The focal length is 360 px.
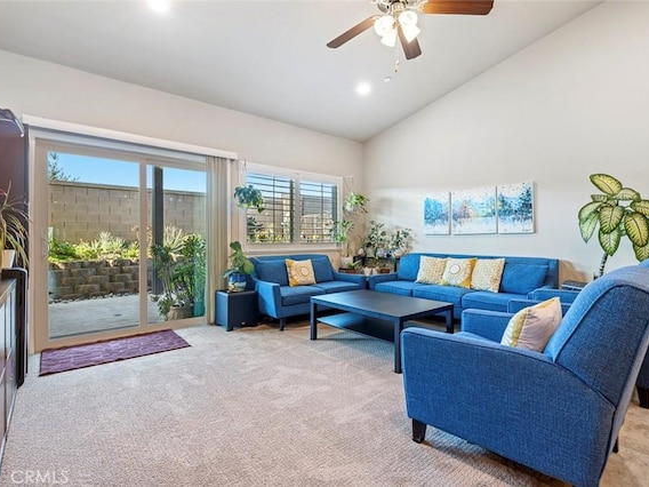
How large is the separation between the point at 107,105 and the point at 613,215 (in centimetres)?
527

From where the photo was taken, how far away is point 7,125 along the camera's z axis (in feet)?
9.85

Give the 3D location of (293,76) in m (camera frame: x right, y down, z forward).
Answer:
(-0.37, -2.01, 4.30)

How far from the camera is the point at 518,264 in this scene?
431cm

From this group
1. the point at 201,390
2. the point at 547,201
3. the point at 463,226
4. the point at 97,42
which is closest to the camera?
the point at 201,390

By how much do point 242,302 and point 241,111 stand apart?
260cm

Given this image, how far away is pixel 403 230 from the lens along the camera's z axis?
5.82 metres

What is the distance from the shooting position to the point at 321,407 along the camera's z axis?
2398mm

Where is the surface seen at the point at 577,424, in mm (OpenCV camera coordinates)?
(1011, 723, 1395)

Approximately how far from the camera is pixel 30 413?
236 cm

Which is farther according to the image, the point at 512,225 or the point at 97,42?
the point at 512,225

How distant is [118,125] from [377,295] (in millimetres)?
3428

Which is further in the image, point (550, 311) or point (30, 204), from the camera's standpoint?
point (30, 204)

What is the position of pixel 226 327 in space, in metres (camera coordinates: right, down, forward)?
(-1.18, 1.02, 4.38)

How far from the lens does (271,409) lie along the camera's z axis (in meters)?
2.38

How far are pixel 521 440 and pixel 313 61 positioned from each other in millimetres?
4010

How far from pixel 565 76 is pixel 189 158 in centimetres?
466

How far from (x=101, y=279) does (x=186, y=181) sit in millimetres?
1531

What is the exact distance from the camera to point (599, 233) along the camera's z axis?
11.4ft

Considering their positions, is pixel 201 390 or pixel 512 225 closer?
pixel 201 390

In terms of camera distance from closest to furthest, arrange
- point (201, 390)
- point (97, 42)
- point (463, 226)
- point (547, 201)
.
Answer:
1. point (201, 390)
2. point (97, 42)
3. point (547, 201)
4. point (463, 226)

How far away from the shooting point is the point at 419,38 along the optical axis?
393cm

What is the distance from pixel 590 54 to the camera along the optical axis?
13.0 feet
